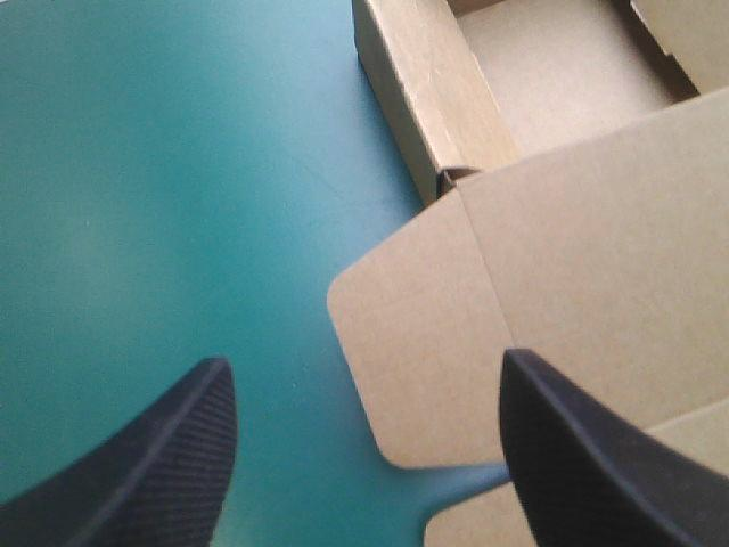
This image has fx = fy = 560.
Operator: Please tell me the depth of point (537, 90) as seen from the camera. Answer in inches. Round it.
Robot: 18 inches
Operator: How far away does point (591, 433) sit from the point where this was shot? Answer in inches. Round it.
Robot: 3 inches
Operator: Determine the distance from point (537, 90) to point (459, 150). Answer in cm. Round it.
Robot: 16 centimetres
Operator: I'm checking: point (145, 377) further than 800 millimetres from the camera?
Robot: no
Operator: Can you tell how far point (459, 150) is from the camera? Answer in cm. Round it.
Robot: 34 centimetres
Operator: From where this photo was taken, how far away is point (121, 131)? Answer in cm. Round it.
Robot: 47 centimetres
